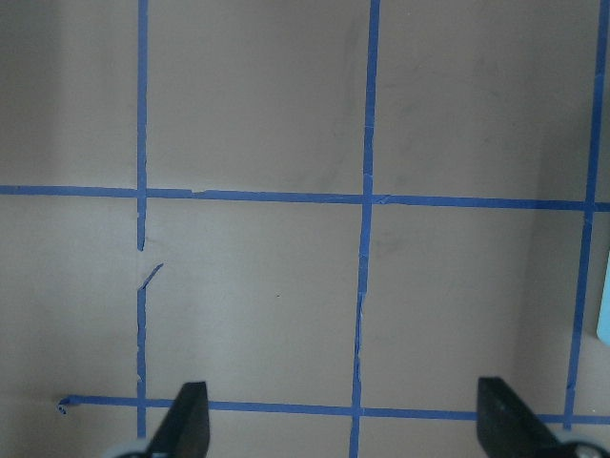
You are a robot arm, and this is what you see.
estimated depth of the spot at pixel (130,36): 47 cm
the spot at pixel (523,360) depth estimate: 49 cm
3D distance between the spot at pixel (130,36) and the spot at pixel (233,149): 16 cm
